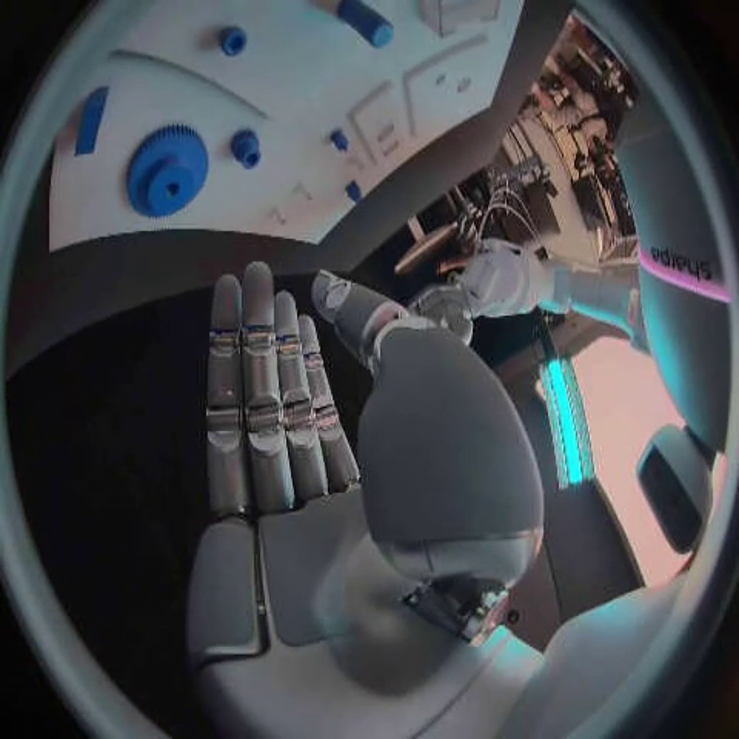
Query: What distance is the point at (351, 253) from the camera at? Tell me briefly.
Result: That's 58.0 cm.
Query: What distance is the point at (348, 202) from the camera at? Tell me briefly.
Result: That's 32.1 cm.
Query: What distance is the point at (411, 143) from the camera at? Tell me briefly.
Result: That's 24.4 cm.
Query: What distance is the point at (373, 237) from the camera at? Tell me briefly.
Result: That's 57.2 cm.
Query: What distance is the point at (390, 163) from the camera at? Tell me briefly.
Result: That's 27.2 cm.
Query: What distance is the point at (317, 162) from the camera at? Tell me briefly.
Result: That's 19.3 cm.
Query: Calculate the distance from the point at (348, 202) to the point at (225, 234). Tell me briefly.
Result: Around 21.3 cm.
